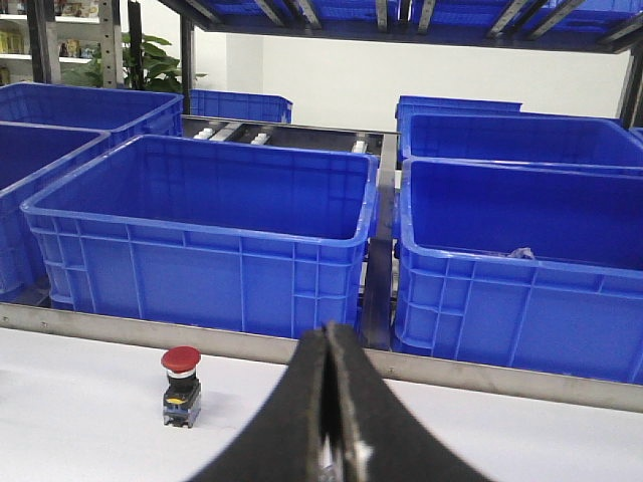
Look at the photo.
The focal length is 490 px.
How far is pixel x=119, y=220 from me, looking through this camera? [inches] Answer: About 23.0 inches from the camera.
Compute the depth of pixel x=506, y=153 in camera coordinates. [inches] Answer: Pixel x=506, y=153 sits about 41.7 inches away.
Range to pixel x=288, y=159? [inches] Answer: Somewhere near 32.8 inches.
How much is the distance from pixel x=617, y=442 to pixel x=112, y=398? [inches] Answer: roughly 21.5 inches
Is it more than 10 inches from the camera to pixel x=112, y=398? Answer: Yes
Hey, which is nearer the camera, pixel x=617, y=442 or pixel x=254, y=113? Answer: Pixel x=617, y=442 is closest.
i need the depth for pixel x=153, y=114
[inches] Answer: It's about 39.4 inches away.
